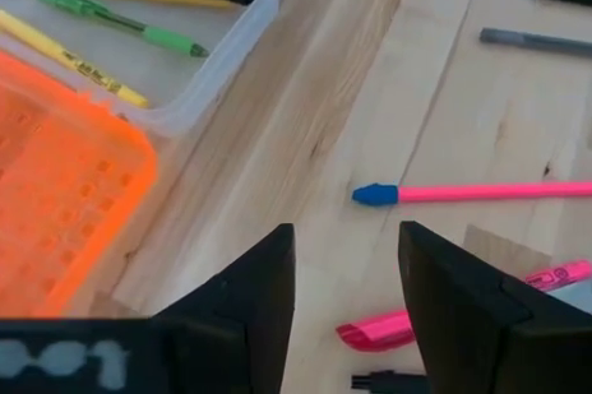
Prompt: If someone viewed this photo upside down, would the pink marker at [383, 330] look lower than the pink pencil at [516, 194] to them?
1. yes 2. no
Response: 2. no

Prompt: Shifting the pink pencil at [516, 194] which way, left or right in the camera view, would widen the horizontal gap between it and the pink marker at [383, 330]?
1. left 2. right
Response: 2. right

Prompt: Which edge should a side-to-side scan start from, right or left, if the pink marker at [383, 330] is meant to come ahead of the pink pencil at [516, 194]?
1. right 2. left
Response: 2. left

